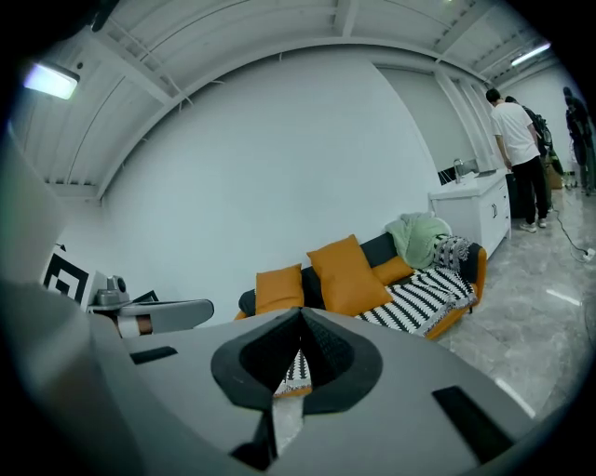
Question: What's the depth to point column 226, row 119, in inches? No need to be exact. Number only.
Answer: 38

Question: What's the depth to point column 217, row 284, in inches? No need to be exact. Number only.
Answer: 46

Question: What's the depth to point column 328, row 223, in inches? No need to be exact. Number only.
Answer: 42

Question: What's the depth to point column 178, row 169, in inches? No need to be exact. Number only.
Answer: 41

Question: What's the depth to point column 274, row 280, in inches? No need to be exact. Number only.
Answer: 40

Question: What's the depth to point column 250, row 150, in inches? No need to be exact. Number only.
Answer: 40

